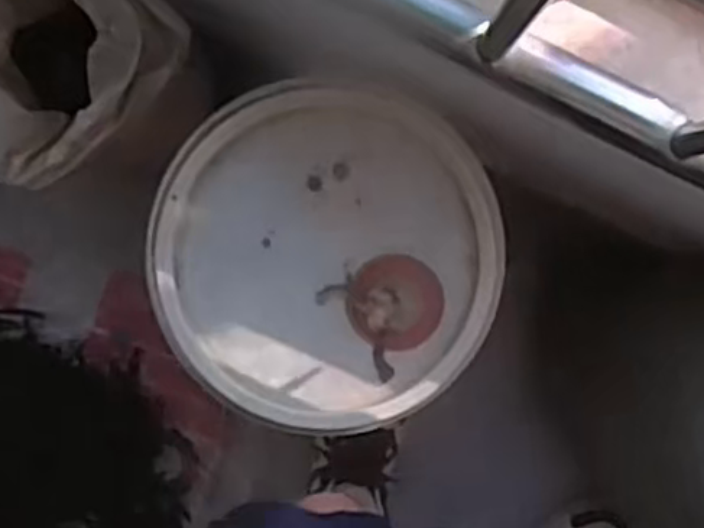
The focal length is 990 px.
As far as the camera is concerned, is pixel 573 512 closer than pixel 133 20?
No

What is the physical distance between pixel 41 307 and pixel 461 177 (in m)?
0.626

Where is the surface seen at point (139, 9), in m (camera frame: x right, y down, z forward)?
(-0.205, -0.246, 0.964)

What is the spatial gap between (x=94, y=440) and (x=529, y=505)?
1.826ft

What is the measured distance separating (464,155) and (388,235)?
9.7 centimetres

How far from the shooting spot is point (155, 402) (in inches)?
48.16

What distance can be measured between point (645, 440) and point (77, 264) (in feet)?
2.451

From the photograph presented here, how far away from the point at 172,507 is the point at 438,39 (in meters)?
0.825

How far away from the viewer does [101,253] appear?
126.8 cm

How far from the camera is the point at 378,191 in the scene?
871mm

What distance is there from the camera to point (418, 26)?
0.580 metres

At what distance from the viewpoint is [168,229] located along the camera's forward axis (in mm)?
870

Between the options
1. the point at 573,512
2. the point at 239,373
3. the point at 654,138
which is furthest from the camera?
the point at 573,512

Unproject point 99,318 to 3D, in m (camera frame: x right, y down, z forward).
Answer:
(-0.308, 0.067, 1.218)

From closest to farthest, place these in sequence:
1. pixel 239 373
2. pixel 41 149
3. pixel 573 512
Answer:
pixel 239 373, pixel 41 149, pixel 573 512

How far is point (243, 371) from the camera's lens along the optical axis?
2.893 ft

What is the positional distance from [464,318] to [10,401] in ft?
2.130

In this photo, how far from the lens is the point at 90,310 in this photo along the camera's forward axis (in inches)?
49.86

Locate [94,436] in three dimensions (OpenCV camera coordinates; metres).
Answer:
(-0.319, 0.213, 1.239)

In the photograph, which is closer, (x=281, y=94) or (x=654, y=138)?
(x=654, y=138)

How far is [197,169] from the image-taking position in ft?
2.857

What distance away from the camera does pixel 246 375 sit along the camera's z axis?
0.876m

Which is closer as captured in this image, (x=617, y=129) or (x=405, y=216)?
(x=617, y=129)
